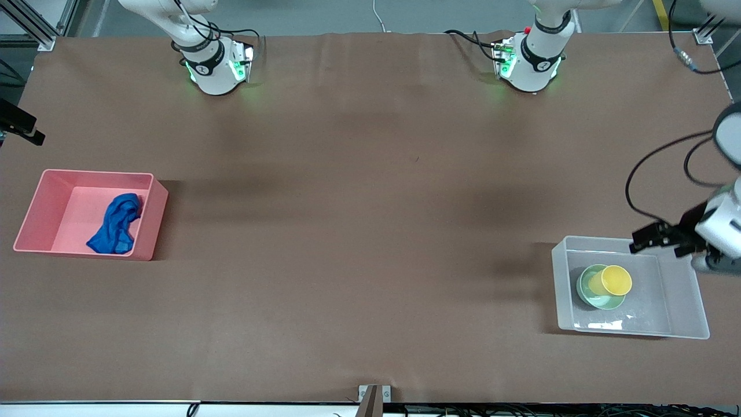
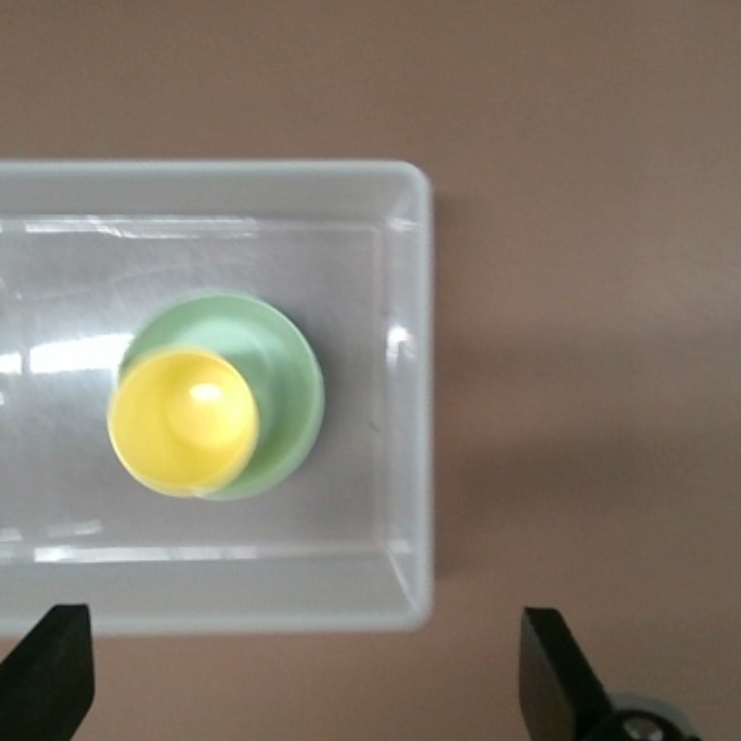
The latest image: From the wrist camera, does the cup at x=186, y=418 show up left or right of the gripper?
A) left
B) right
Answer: A
